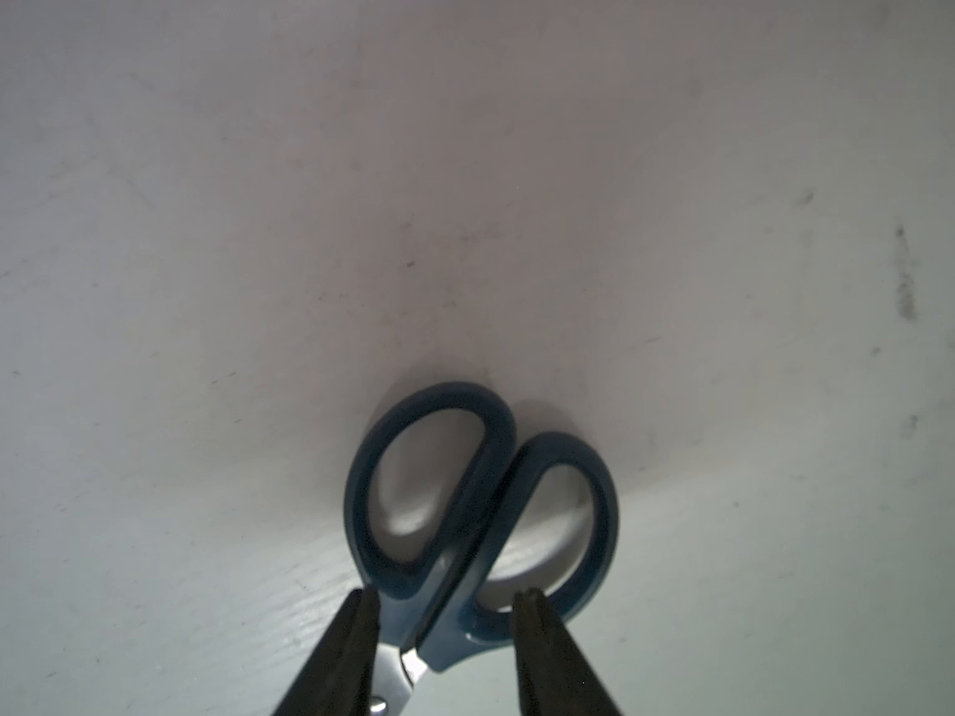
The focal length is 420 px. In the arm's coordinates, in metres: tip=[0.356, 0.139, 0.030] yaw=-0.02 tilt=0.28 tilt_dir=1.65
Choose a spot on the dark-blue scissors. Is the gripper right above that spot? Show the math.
Dark-blue scissors: pixel (481, 484)
Where the gripper would land: (441, 570)
Gap right in the picture: about 0.011 m
Gap up in the picture: about 0.021 m
Picture right, in the arm's axes = (cos(yaw), sin(yaw)) = (cos(-0.02), sin(-0.02)) = (1.000, -0.020)
Picture up, in the arm's axes = (-sin(yaw), cos(yaw)) = (0.020, 1.000)
Move = gap right * picture right + gap up * picture up = 0.011 * (1.000, -0.020) + 0.021 * (0.020, 1.000) = (0.011, 0.021) m
New position = tip + move = (0.356, 0.139) + (0.011, 0.021) = (0.367, 0.160) m
Length of the move = sqrt(0.011^2 + 0.021^2) = 0.024 m
Lined up (within 0.02 m)? 0.024 >= 0.02, so no
